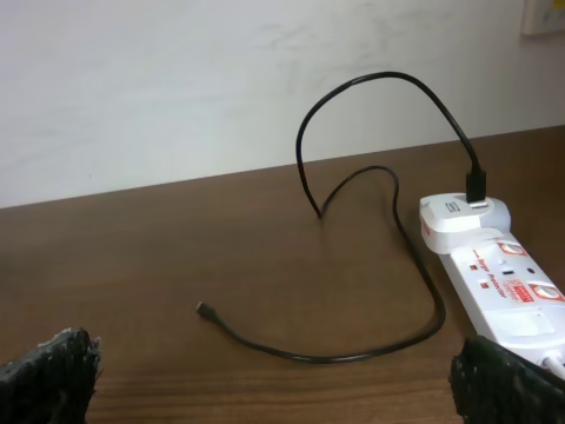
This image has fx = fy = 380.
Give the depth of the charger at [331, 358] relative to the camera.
294 millimetres
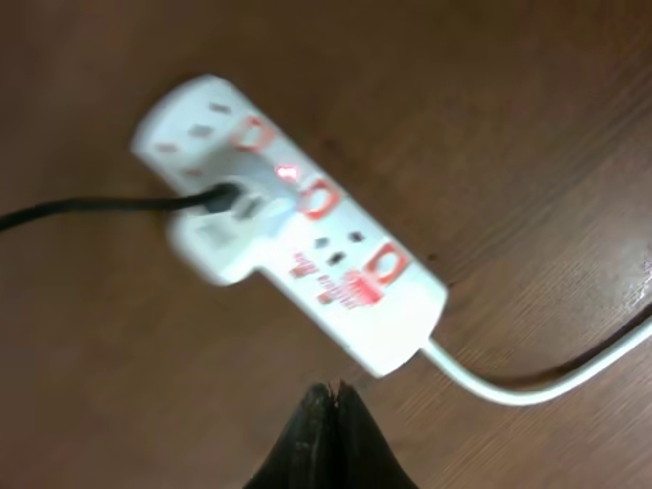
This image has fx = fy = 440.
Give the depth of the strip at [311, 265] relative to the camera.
263 millimetres
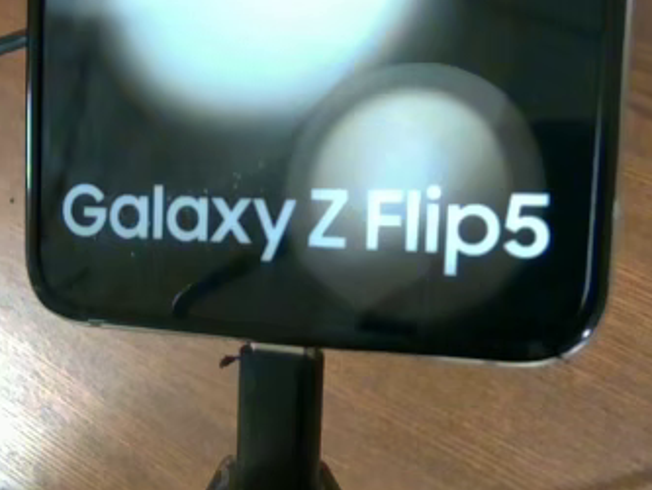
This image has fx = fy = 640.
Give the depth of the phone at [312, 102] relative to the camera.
72 millimetres
